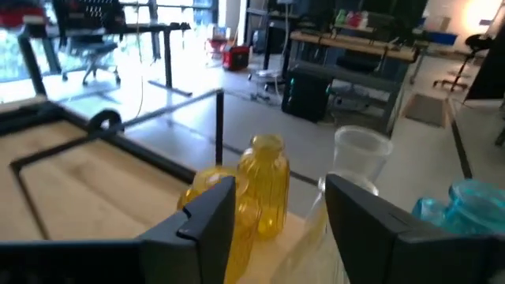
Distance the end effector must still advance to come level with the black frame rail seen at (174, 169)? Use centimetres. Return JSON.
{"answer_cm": 29.6}

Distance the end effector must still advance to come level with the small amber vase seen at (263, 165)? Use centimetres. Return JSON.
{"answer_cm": 13.0}

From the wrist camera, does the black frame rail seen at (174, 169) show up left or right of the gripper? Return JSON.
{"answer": "left"}

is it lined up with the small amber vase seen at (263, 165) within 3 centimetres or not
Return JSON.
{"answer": false}

